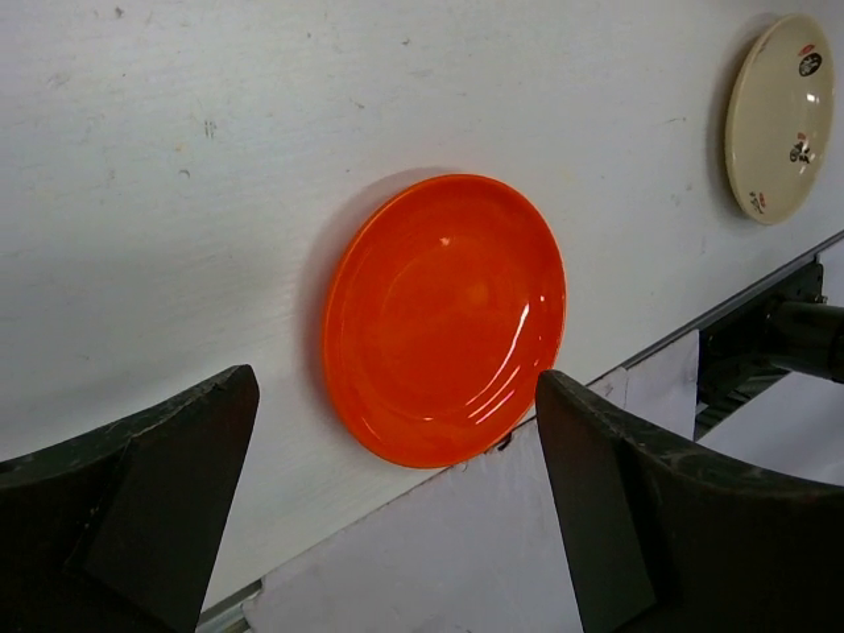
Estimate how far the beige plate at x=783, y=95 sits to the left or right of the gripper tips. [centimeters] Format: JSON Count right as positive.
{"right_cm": 30.0}
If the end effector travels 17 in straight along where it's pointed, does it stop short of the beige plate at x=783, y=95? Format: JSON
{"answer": false}
